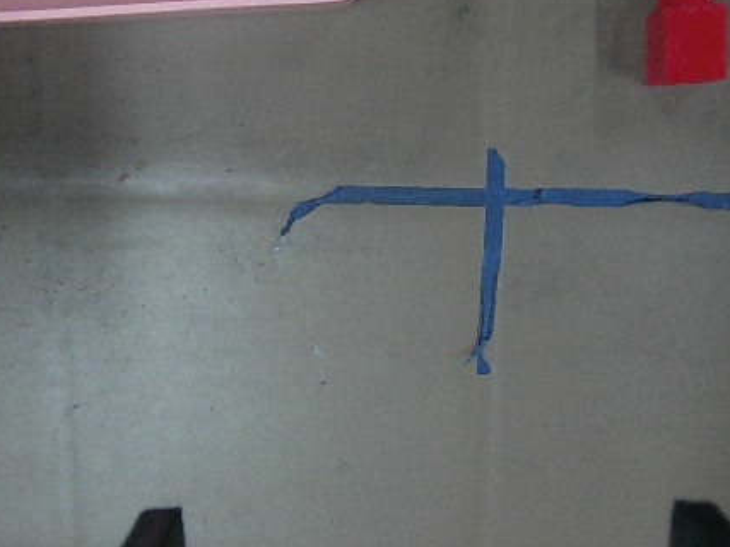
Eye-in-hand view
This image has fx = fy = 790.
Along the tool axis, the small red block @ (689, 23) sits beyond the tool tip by 9.4 inches.
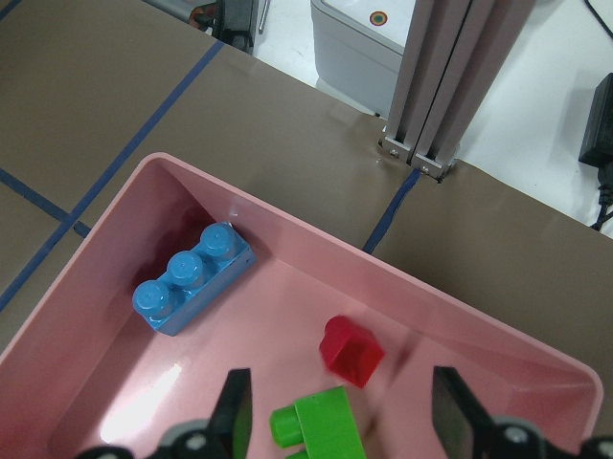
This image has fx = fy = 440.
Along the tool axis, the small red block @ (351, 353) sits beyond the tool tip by 6.7 inches.
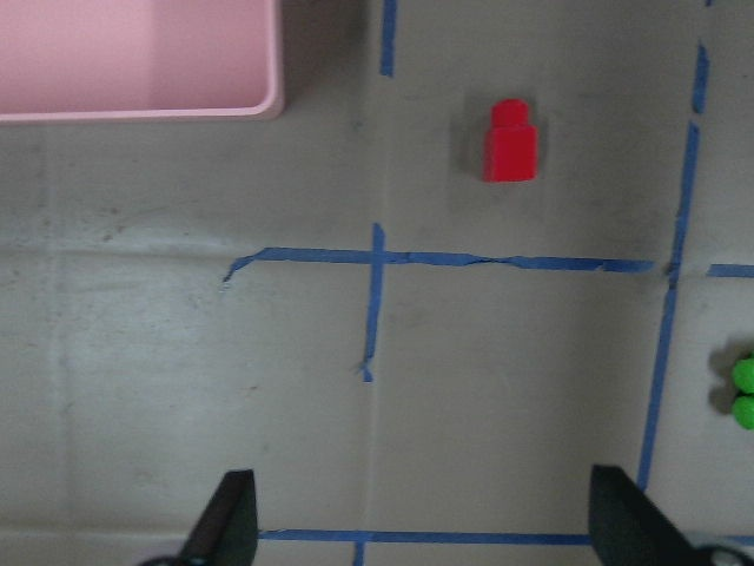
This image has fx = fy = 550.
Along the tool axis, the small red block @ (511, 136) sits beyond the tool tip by 9.2 inches.
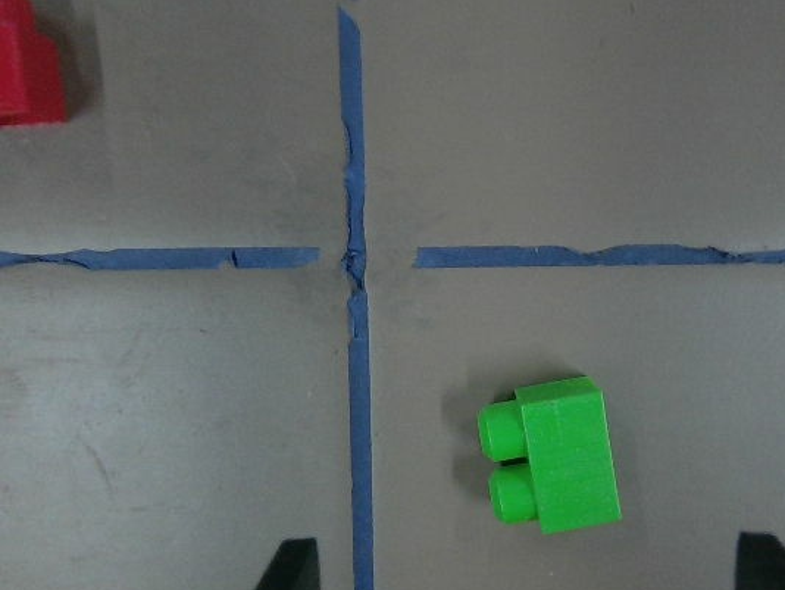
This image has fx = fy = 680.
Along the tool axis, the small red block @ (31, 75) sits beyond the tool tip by 5.3 inches.
